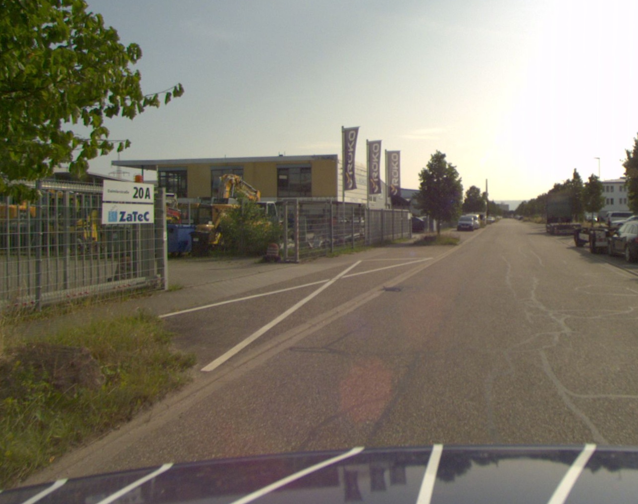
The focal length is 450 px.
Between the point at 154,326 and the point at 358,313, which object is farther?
the point at 358,313

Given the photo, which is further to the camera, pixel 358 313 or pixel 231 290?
pixel 231 290

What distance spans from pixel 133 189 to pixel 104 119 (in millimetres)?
6514

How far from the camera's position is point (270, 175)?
4914 centimetres

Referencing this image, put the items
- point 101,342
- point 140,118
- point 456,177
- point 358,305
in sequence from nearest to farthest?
point 140,118
point 101,342
point 358,305
point 456,177

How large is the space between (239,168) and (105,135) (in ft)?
156

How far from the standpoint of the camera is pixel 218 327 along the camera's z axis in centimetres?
769

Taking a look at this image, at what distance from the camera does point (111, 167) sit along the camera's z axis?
4.57 meters

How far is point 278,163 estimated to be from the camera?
48.7 m

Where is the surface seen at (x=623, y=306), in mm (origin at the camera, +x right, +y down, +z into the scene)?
(5899, 1129, 7695)

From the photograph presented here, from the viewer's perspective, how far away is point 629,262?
13.6m

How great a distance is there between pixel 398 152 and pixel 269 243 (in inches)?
500

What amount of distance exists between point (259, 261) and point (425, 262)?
6023 millimetres

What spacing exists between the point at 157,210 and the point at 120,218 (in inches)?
40.1

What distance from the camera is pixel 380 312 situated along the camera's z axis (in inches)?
336

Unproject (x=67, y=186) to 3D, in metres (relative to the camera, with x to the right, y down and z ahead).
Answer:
(-1.70, -0.48, 3.78)

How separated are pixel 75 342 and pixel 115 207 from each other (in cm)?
376

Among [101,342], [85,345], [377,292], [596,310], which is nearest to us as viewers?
[85,345]

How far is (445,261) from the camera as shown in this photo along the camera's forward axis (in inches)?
726

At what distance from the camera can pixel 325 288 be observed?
11140mm

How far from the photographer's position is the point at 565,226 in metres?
34.1

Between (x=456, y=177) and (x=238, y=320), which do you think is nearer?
(x=238, y=320)

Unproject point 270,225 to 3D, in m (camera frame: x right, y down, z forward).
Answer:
(-1.82, -1.16, 20.55)
